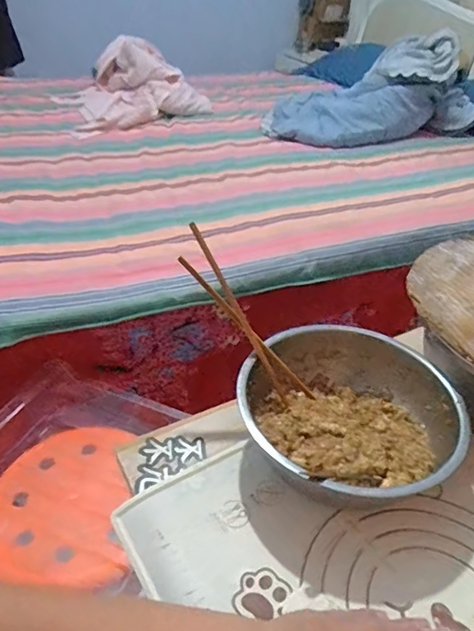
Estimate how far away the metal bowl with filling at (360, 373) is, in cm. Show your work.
Opposite edges: (241, 416), (469, 418)
Physical span: about 25.2 cm
Apparent span = sqrt((469 - 241)^2 + (418 - 416)^2) = 228 px
Focal length: about 480 px
Distance = focal length * physical span / apparent span = 480 * 25.2 / 228 = 53.1 cm
